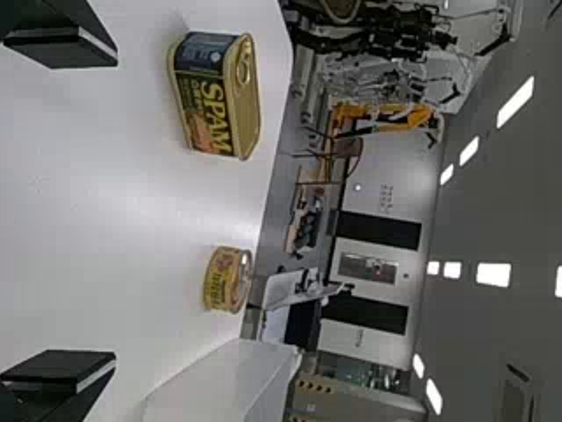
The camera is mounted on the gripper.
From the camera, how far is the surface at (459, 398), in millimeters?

5090 millimeters.

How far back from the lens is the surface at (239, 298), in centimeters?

44.7 centimeters.

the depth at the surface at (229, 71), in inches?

10.7 inches.

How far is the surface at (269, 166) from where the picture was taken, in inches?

23.4 inches.

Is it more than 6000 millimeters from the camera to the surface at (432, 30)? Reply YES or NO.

NO.

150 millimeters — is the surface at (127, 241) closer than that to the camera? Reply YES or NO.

NO.

